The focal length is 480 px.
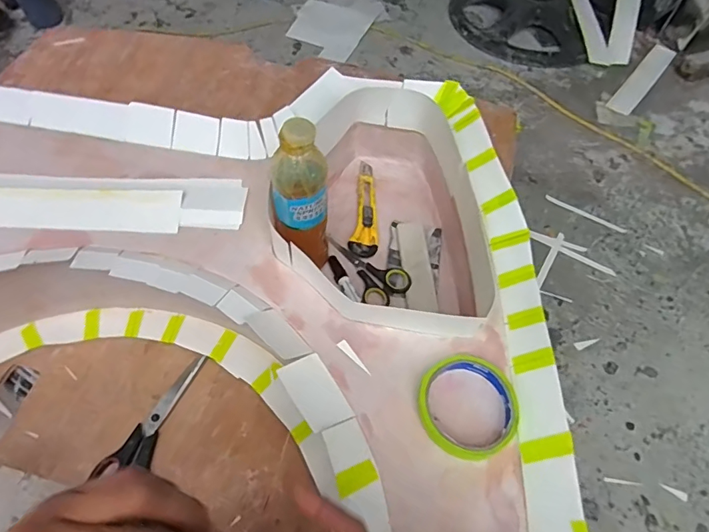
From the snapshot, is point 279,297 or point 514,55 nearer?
point 279,297

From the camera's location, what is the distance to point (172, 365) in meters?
0.597

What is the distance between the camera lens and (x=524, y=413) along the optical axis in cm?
44.1

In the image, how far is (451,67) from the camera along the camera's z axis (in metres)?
1.325

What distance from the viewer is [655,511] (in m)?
0.749

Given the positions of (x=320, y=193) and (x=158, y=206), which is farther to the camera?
(x=158, y=206)

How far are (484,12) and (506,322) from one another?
1.287m

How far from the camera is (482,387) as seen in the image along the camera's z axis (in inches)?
17.97

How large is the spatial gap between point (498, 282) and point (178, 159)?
16.99 inches

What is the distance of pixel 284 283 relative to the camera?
51.6 cm

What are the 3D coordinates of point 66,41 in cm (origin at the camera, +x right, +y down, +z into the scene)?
(-58.4, -45.5, 95.2)

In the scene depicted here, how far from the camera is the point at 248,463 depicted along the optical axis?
1.768ft

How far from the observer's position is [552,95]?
51.14 inches

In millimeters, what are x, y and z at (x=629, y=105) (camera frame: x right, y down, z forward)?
(728, -425, 1277)

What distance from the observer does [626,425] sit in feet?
2.696

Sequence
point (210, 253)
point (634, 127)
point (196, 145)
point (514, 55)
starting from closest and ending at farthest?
point (210, 253) < point (196, 145) < point (634, 127) < point (514, 55)

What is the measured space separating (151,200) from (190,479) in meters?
0.324

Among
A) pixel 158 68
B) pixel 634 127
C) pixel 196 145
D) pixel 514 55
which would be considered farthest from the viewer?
pixel 514 55

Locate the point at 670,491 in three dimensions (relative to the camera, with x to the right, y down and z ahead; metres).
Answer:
(0.503, 0.359, 0.770)

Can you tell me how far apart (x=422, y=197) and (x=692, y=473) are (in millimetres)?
633

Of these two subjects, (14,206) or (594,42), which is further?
(594,42)

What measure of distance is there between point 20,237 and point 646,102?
1.442m

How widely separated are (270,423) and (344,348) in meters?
0.161
